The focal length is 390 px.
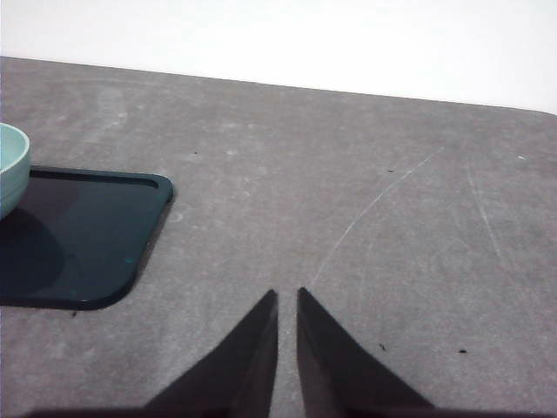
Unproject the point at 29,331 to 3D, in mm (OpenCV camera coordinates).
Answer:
(-153, 74, 235)

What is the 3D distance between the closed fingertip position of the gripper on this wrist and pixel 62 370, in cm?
16.7

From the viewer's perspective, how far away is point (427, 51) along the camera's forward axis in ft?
2.12

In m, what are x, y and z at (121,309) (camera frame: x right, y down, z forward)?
(-0.106, 0.066, 0.255)

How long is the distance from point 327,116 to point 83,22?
427 mm

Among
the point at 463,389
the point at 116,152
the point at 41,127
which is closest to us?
the point at 463,389

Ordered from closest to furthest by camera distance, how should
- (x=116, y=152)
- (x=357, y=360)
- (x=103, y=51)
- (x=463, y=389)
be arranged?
(x=357, y=360)
(x=463, y=389)
(x=116, y=152)
(x=103, y=51)

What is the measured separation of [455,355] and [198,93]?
1.680 feet

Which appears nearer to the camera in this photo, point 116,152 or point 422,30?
point 116,152

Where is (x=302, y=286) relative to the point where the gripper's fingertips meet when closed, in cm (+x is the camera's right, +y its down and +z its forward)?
(1.2, 2.8, 16.6)

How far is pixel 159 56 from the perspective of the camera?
0.67 meters

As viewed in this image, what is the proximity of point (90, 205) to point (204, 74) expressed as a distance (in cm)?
41.1

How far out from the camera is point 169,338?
0.24 meters

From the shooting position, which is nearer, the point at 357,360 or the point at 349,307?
the point at 357,360

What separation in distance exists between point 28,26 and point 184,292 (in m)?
0.63

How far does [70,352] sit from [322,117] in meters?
0.45

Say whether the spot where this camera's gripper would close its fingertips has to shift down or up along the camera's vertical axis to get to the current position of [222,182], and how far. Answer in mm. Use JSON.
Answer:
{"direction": "up", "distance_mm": 56}

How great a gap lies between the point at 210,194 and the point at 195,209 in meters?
0.03

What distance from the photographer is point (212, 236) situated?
32.6cm

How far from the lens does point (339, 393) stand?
0.07m

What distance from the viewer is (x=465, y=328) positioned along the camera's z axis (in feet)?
0.89

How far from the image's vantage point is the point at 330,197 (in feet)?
1.30

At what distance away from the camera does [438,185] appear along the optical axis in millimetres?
441

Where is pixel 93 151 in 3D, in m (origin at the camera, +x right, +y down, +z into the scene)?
(-0.206, -0.060, 0.423)

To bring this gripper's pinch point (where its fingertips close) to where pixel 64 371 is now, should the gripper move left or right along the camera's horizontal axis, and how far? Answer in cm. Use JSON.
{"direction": "left", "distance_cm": 12.2}

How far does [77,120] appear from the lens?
0.48m

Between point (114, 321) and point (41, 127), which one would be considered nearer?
point (114, 321)
